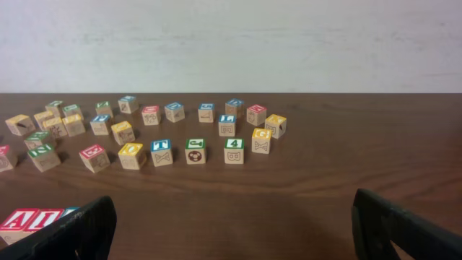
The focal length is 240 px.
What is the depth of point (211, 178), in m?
0.349
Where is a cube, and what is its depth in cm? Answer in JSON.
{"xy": [234, 144], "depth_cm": 37.1}
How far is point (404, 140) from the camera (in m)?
0.418
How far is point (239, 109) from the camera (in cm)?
49.4
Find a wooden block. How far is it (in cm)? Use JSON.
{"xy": [196, 152], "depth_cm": 36.8}
